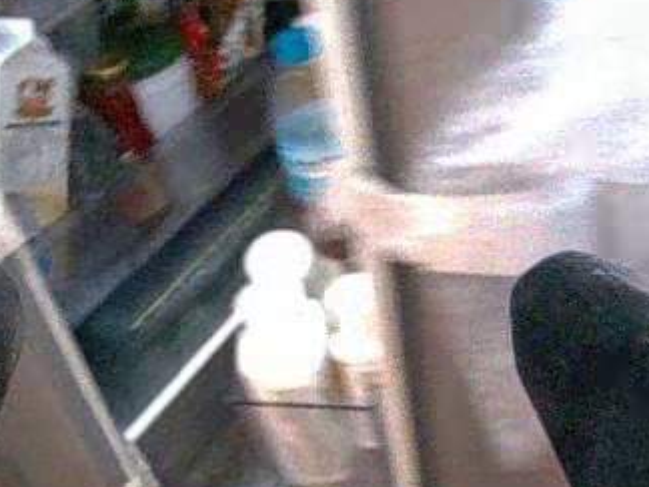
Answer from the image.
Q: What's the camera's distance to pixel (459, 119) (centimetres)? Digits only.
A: 31.2
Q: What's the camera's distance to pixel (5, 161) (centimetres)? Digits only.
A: 62.4
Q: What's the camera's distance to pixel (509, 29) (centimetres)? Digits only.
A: 28.9
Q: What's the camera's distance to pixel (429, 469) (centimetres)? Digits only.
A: 44.3
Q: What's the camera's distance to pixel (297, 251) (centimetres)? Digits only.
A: 55.9
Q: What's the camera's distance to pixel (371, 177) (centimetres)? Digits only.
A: 33.6
